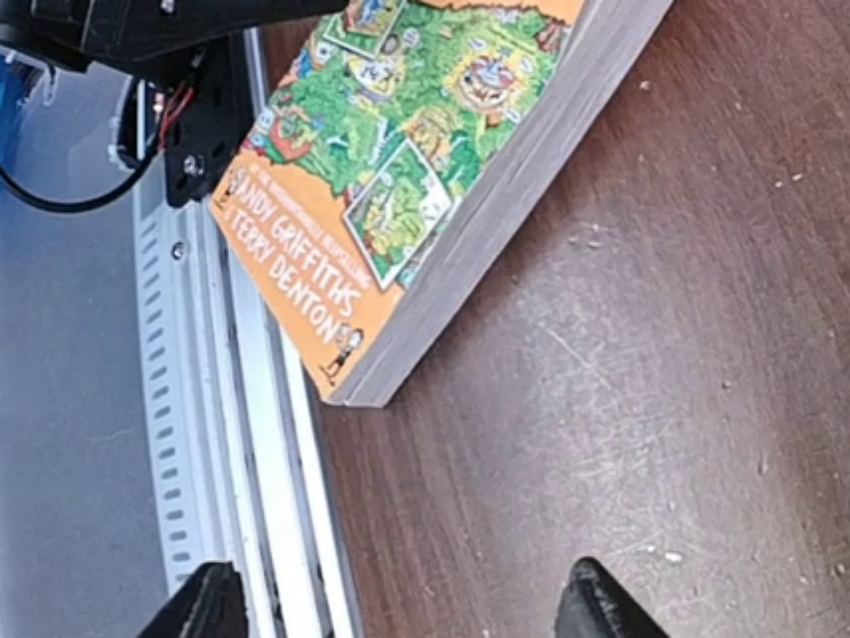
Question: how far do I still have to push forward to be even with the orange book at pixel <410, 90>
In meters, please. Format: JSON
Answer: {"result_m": 0.17}

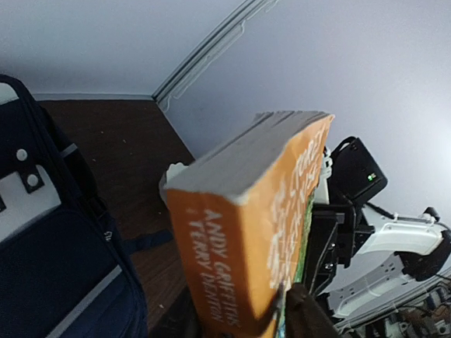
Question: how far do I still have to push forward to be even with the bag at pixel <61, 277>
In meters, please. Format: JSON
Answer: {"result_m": 0.08}

